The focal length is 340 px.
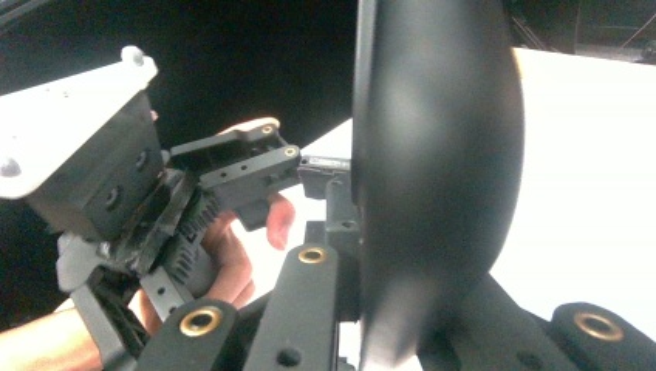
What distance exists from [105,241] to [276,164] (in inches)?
3.01

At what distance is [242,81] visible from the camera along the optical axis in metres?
0.89

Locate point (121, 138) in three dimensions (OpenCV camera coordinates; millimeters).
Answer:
(-82, -19, 133)

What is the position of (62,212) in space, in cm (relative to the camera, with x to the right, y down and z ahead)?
(-9.5, 1.0, 12.0)

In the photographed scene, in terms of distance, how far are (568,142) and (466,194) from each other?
0.36 m

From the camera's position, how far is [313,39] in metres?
1.00

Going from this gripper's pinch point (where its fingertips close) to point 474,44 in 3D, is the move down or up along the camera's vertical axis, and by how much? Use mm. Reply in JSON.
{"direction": "up", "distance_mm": 21}

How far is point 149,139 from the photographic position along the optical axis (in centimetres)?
14.8

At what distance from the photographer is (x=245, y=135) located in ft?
0.55

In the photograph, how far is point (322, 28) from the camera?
1.01 m

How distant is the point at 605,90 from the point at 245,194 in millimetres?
416

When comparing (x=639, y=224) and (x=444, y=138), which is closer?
(x=444, y=138)

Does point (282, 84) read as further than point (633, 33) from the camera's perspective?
No

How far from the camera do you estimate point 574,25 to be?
1.21m

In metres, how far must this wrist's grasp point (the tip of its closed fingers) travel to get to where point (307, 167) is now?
0.05

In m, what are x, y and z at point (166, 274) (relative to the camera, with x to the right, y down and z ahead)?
(-0.062, 0.035, 0.129)

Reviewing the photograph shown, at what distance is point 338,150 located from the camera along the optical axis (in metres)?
0.46

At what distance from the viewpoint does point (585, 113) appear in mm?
342

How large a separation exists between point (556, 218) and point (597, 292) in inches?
2.62

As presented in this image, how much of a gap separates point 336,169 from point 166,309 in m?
0.09

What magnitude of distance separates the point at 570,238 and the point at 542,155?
0.332ft

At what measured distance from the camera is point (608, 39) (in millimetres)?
1268

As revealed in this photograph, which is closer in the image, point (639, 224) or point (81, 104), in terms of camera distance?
point (81, 104)

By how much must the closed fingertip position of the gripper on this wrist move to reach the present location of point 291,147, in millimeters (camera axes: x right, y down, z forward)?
(-26, -24, 50)

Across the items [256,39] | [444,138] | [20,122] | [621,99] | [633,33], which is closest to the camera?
[444,138]

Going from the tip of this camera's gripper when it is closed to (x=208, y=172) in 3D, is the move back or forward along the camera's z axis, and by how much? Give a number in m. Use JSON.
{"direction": "forward", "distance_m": 0.053}

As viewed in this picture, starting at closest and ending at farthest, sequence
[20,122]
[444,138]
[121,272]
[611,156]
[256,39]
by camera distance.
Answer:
1. [444,138]
2. [20,122]
3. [121,272]
4. [611,156]
5. [256,39]
